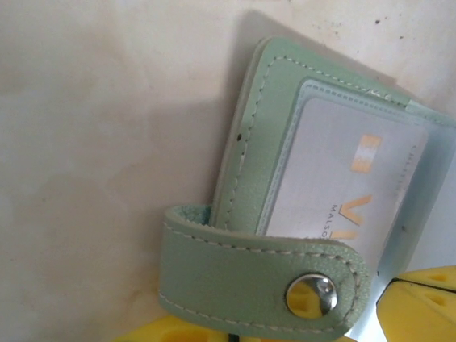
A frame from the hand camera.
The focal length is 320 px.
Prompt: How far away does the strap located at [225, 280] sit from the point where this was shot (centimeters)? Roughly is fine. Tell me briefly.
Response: In this image, the depth of the strap located at [225, 280] is roughly 6 centimeters.

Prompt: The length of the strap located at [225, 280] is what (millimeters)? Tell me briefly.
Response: Physically, the strap located at [225, 280] is about 43 millimeters in length.

